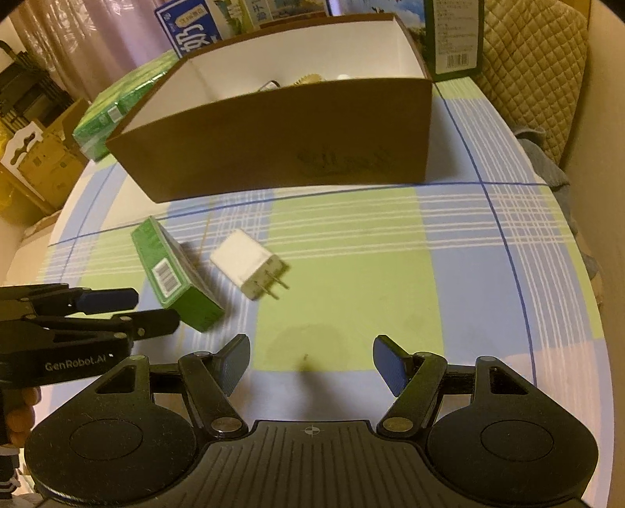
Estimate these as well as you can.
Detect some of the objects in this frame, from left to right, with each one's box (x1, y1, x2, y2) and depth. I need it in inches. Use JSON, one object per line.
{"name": "green carton", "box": [73, 50, 178, 160], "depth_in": 16.0}
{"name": "brown open box", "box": [107, 14, 432, 202], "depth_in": 7.8}
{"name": "small green box", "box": [131, 216, 224, 332], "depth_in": 8.1}
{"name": "white power adapter", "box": [210, 229, 288, 300], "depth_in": 9.3}
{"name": "gray cloth", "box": [512, 127, 598, 280], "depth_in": 19.2}

